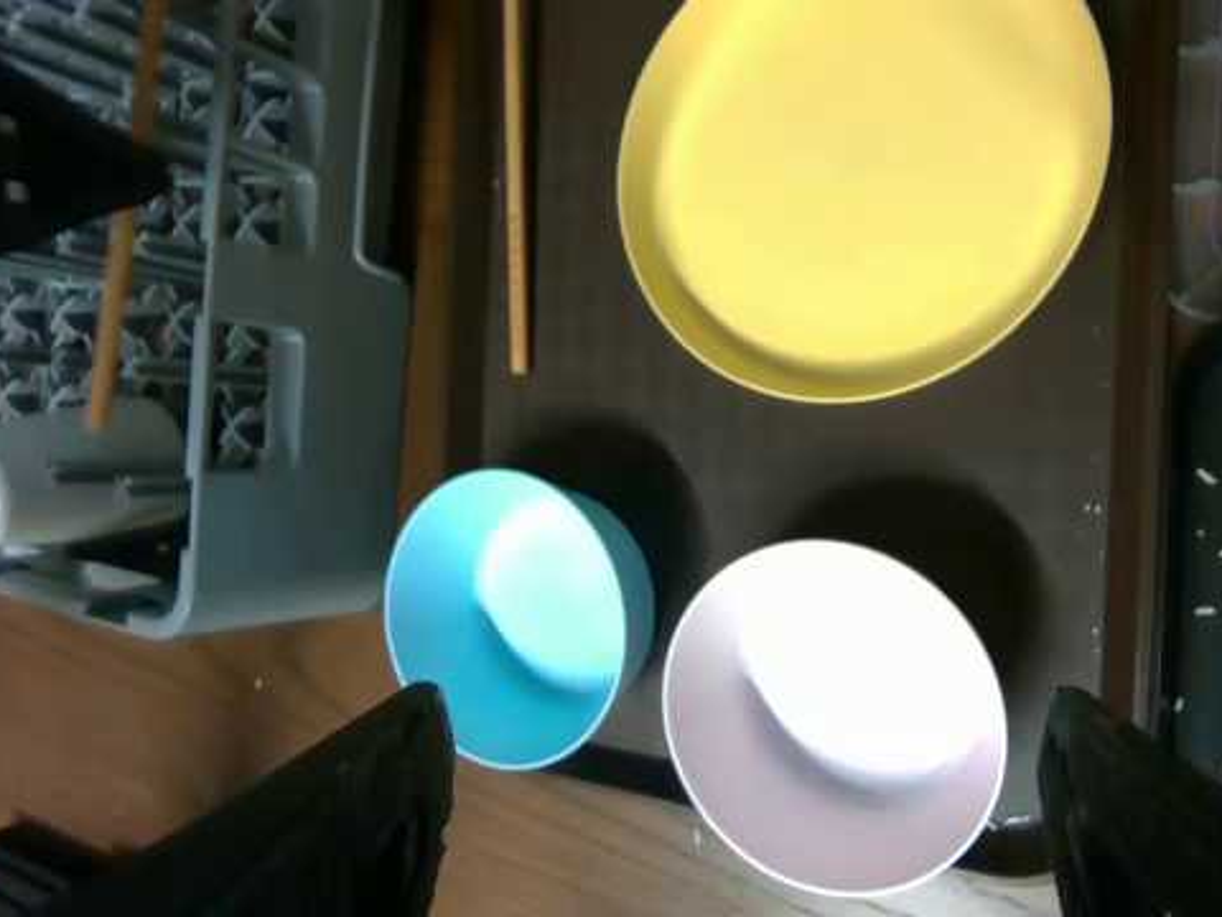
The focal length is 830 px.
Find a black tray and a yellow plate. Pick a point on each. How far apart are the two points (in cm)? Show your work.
Black tray: pixel (955, 472), depth ≈ 30.7 cm
Yellow plate: pixel (864, 151), depth ≈ 31.9 cm
Offset in the image plane ≈ 12.8 cm
Depth offset = 31.9 − 30.7 = 1.2 cm
Straight-line distance = √(offset in the image plane² + depth offset²) = √(12.8² + 1.2²) = 12.9 cm
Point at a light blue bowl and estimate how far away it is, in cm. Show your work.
Position in the image: (520, 587)
Edges: (414, 511), (609, 706)
Apparent size = √((609 − 414)² + (706 − 511)²) = 276 px
True size ≈ 11.6 cm
Distance from the camera = focal length × true size ÷ apparent size = 830 × 11.6 ÷ 276 = 34.9 cm
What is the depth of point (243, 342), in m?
0.35
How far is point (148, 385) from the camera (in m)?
0.46
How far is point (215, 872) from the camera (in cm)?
6.0
